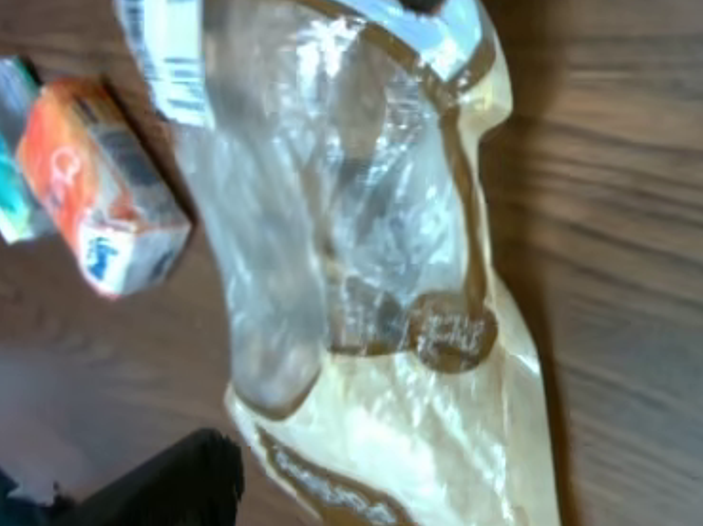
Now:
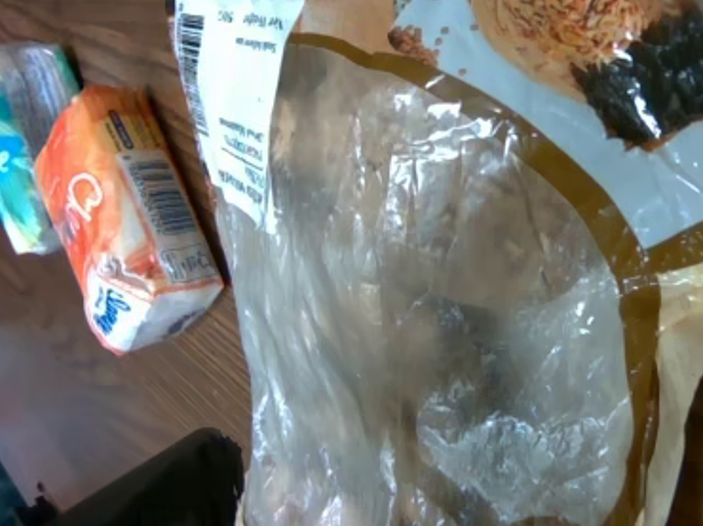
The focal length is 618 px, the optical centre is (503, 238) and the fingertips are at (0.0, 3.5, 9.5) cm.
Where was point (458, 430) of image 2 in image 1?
[359, 239]
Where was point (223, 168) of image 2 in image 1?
[173, 97]
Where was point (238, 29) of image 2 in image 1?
out of view
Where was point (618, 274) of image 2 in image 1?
[433, 102]
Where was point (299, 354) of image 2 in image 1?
[248, 219]
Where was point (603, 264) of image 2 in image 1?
[423, 98]
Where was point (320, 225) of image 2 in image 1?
[242, 112]
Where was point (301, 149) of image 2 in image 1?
[222, 62]
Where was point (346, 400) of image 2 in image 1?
[285, 246]
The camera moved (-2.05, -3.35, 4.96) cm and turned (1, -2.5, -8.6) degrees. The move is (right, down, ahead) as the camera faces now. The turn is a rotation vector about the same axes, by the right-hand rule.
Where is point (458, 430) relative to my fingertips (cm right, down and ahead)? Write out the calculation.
Same point in image 1: (359, 239)
Lens distortion: small
With the camera's turn undone = (359, 239) rotated by (-1, 2.5, 8.6) degrees = (388, 230)
Parallax in y = 230 − 430 = -200 px
Pixels from centre = 230 − 238 = -8 px
Depth = (focal length × move down − pixels from centre × move ahead) / parallax = (618 × (-3.35) − (-8) × 4.96) / (-200) = (-2070.3 − (-39.68)) / (-200) = -2030.62 / (-200) = 10.2 cm
Right of the camera = (x − centre x) × depth / focal length = (458 − 503) × 10.2 / 618 = -0.7 cm
Down from the camera = (y − centre y) × depth / focal length = (430 − 238) × 10.2 / 618 = 3.2 cm
From the fingertips = (right, down, depth) − fingertips = (-0.7, 3.2, 10.2) − (0.0, 3.5, 9.5) = (-0.7, -0.3, 0.7) cm
If I closed now, would that point be between the fingertips? maybe
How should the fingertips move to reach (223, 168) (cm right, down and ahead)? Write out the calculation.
Same point in image 1: (173, 97)
Lens distortion: small
With the camera's turn undone = (173, 97) rotated by (-1, 2.5, 8.6) degrees = (231, 67)
Parallax in y = 67 − 168 = -101 px
Pixels from centre = 67 − 238 = -171 px
Depth = (focal length × move down − pixels from centre × move ahead) / parallax = (618 × (-3.35) − (-171) × 4.96) / (-101) = (-2070.3 − (-848.16)) / (-101) = -1222.14 / (-101) = 12.1 cm
Right of the camera = (x − centre x) × depth / focal length = (223 − 503) × 12.1 / 618 = -5.5 cm
Down from the camera = (y − centre y) × depth / focal length = (168 − 238) × 12.1 / 618 = -1.4 cm
From the fingertips = (right, down, depth) − fingertips = (-5.5, -1.4, 12.1) − (0.0, 3.5, 9.5) = (-5.5, -4.9, 2.6) cm
If I closed now, would that point be between the fingertips? no
